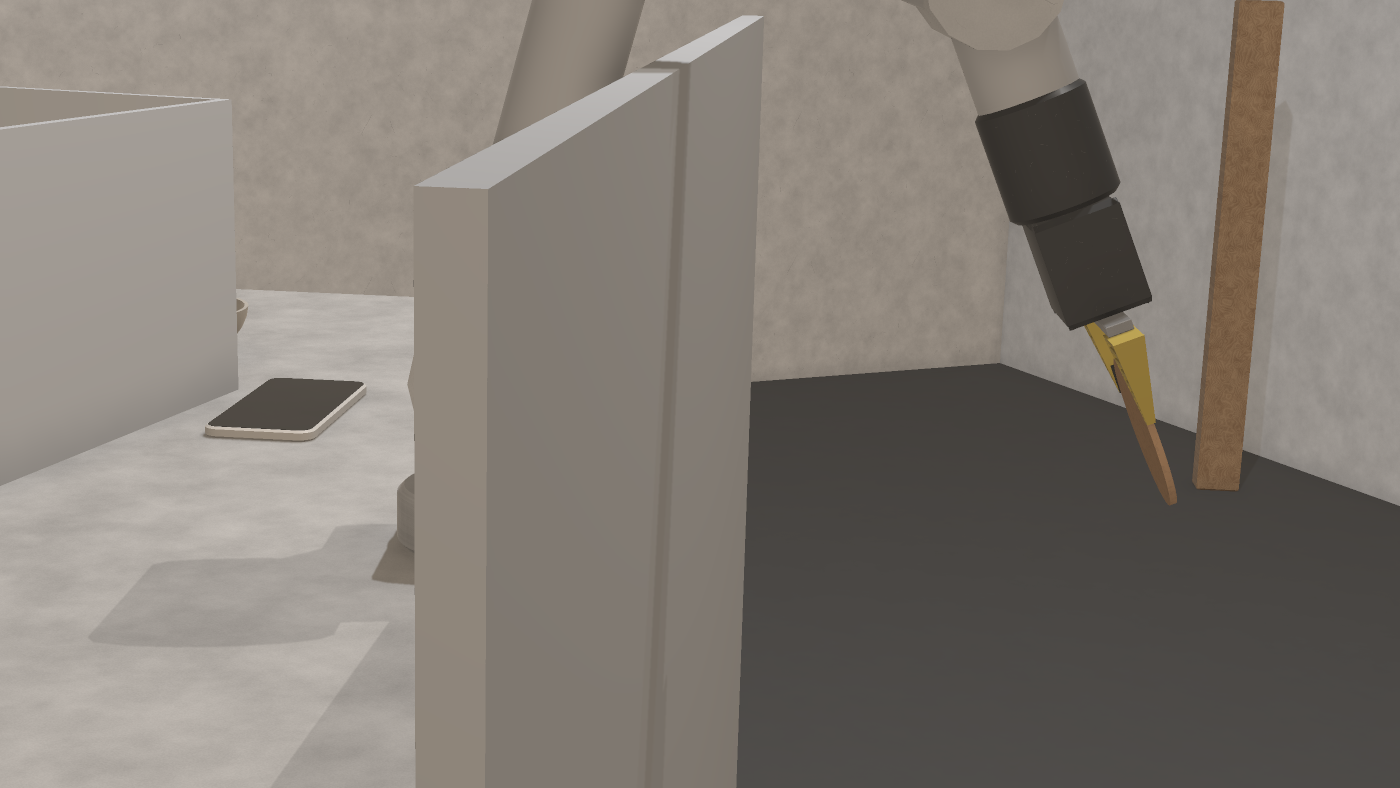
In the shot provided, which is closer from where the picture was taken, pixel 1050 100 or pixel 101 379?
pixel 1050 100

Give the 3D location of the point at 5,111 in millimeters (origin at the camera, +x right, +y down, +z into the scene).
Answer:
(-530, -216, 1497)

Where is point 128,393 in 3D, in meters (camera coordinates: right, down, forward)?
(-0.394, 0.000, 1.353)

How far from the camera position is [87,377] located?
1304 millimetres

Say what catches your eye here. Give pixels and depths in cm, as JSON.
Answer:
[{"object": "phone", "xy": [286, 410], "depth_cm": 140.4}]

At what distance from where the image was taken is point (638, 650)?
0.960 meters

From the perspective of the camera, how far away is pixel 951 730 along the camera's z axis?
294.9 centimetres

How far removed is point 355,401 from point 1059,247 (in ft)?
1.983

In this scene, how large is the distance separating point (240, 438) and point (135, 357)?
93mm

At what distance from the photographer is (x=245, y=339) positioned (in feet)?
5.520

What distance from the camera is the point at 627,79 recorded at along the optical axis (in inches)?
36.95

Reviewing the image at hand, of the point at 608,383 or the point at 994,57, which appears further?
the point at 994,57

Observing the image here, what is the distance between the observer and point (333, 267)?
4695 millimetres

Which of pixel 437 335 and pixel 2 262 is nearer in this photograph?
pixel 437 335

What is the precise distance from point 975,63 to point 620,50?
0.637 feet

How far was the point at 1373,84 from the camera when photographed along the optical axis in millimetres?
4226

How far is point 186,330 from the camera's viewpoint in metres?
1.419

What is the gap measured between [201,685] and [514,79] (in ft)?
1.214
